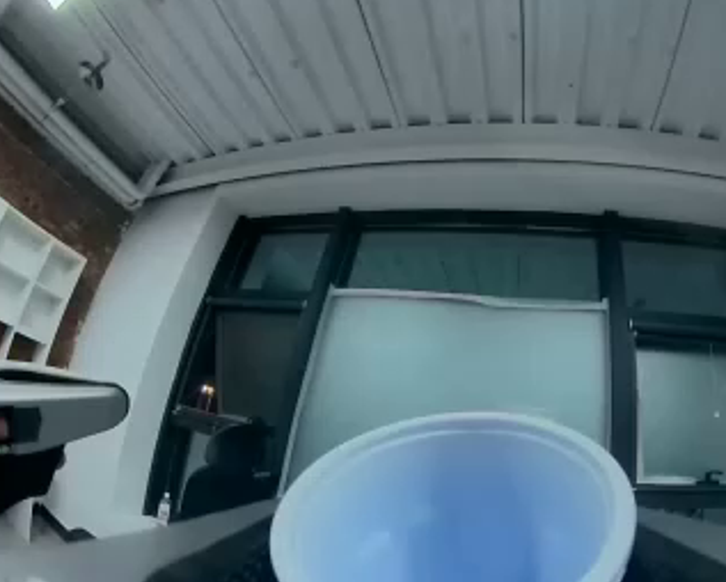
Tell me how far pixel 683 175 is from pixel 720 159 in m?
0.267

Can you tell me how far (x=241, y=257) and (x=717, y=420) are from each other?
3260 mm

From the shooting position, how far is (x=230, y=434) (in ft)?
3.473

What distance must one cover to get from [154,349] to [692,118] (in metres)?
3.442

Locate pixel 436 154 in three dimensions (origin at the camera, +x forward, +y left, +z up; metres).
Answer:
(1.901, -0.391, 0.784)

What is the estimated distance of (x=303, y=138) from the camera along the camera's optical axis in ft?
7.686

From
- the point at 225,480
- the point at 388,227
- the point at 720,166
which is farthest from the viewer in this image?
the point at 388,227

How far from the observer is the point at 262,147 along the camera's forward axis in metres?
2.493

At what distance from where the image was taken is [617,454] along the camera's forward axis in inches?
44.07

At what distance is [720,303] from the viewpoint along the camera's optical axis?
1311 millimetres

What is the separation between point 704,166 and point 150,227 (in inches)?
153.97

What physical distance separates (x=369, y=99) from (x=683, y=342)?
218.6 centimetres

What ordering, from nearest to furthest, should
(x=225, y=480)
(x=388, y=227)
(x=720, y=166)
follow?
(x=225, y=480)
(x=720, y=166)
(x=388, y=227)

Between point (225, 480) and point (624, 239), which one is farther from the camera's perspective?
point (624, 239)

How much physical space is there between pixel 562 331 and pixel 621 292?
1.231ft

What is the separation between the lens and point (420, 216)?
2.232 meters

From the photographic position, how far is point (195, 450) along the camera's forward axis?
2.236 metres

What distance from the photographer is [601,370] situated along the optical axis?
4.576 ft

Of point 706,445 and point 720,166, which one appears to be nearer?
point 706,445

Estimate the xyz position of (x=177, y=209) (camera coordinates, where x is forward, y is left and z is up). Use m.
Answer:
(2.798, 1.521, 0.671)

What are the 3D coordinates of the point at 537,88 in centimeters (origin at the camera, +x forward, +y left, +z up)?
(152.7, -83.5, 108.1)

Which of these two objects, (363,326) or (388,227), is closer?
(363,326)

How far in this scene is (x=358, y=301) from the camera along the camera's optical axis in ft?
6.885
